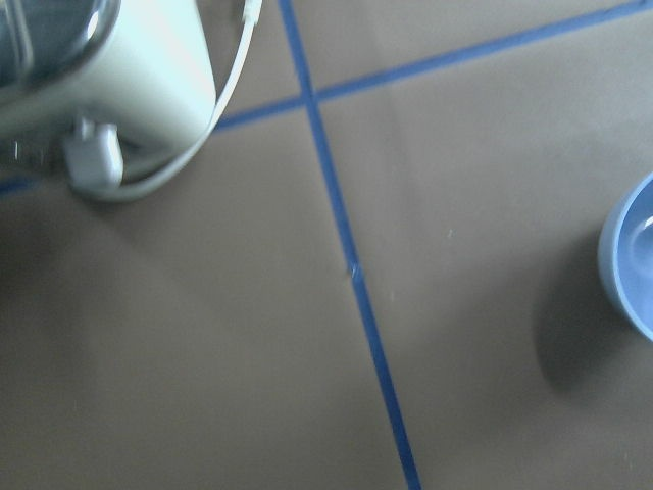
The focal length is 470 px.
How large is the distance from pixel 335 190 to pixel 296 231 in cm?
4.3

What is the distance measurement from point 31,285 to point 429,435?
326mm

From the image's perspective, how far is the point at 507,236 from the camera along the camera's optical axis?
35.8 cm

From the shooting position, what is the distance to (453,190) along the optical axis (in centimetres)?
35.9

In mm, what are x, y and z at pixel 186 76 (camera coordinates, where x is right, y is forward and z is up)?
(-83, 279, 101)

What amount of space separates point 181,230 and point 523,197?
26.1cm

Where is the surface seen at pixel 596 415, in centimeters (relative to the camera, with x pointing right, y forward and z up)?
(20.2, 35.5, -12.6)

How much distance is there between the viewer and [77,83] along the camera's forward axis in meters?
0.198

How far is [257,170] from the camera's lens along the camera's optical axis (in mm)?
363

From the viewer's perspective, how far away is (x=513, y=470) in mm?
356

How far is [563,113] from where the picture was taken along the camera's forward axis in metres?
0.357

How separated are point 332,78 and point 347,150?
0.056 m

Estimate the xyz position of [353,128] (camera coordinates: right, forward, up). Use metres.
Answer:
(0.020, 0.362, 0.091)

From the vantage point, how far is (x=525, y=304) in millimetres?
357

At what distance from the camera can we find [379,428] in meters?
0.359

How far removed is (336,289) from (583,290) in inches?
7.30

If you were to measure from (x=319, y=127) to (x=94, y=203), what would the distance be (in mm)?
183

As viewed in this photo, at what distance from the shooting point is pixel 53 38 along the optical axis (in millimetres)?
184
